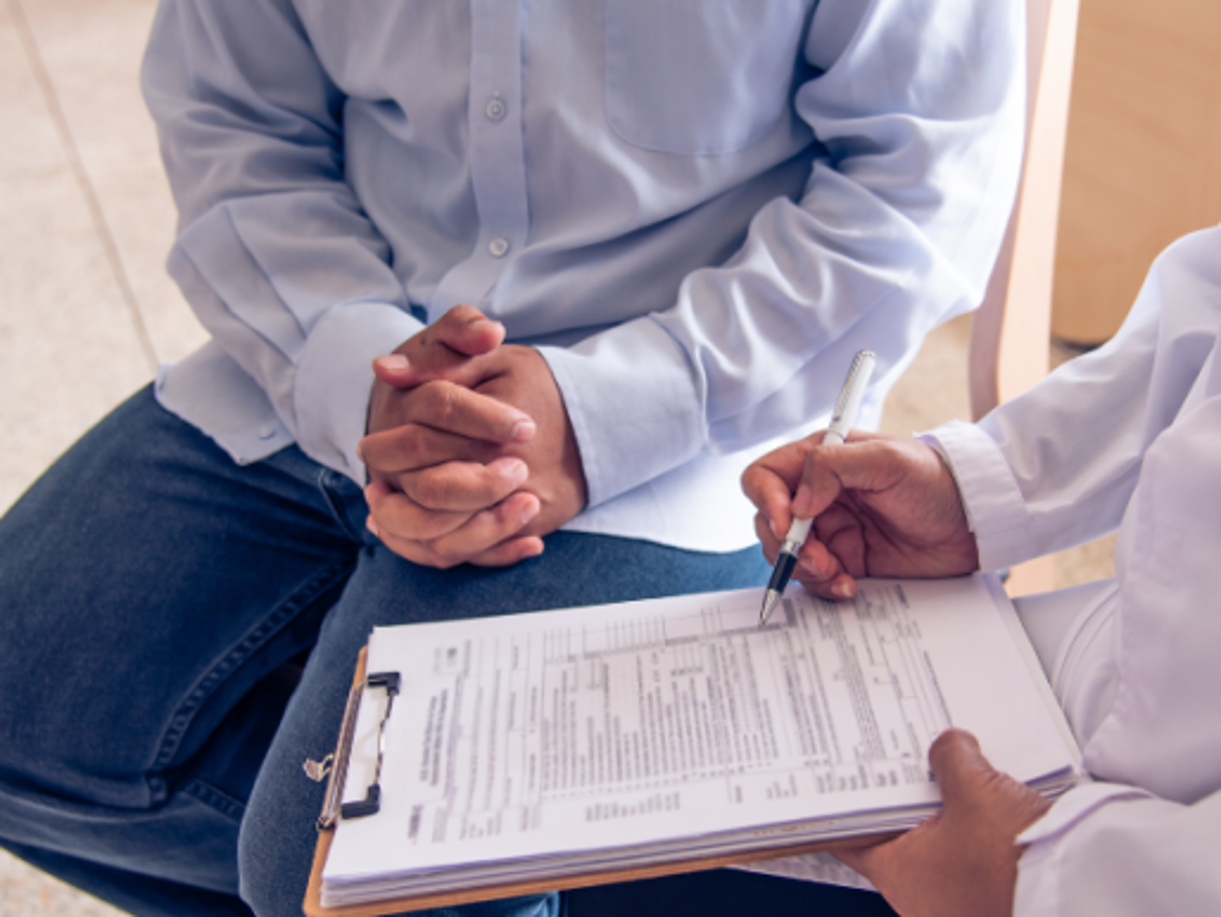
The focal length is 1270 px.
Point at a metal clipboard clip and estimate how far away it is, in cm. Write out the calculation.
Location: (348, 744)
Edges: (326, 830), (381, 673)
Size in pixels = √((381 − 326)² + (830 − 673)²) = 166 px
Real size ≈ 6.6 cm
Depth = focal length × real size / size in pixels = 1270 × 6.6 / 166 = 50.5 cm
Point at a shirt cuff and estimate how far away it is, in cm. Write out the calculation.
Location: (628, 405)
Edges: (616, 326), (642, 483)
Size in pixels = √((642 − 616)² + (483 − 326)²) = 159 px
Real size ≈ 8.1 cm
Depth = focal length × real size / size in pixels = 1270 × 8.1 / 159 = 64.7 cm
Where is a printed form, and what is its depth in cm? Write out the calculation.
Location: (682, 723)
Edges: (348, 773), (1039, 680)
Size in pixels = √((1039 − 348)² + (773 − 680)²) = 697 px
Real size ≈ 28.4 cm
Depth = focal length × real size / size in pixels = 1270 × 28.4 / 697 = 51.7 cm
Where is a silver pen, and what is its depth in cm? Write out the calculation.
Location: (832, 438)
Edges: (761, 625), (868, 352)
Size in pixels = √((868 − 761)² + (625 − 352)²) = 293 px
Real size ≈ 13.9 cm
Depth = focal length × real size / size in pixels = 1270 × 13.9 / 293 = 60.2 cm
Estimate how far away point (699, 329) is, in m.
0.662
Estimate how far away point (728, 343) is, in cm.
66.0
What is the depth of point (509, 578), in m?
0.634
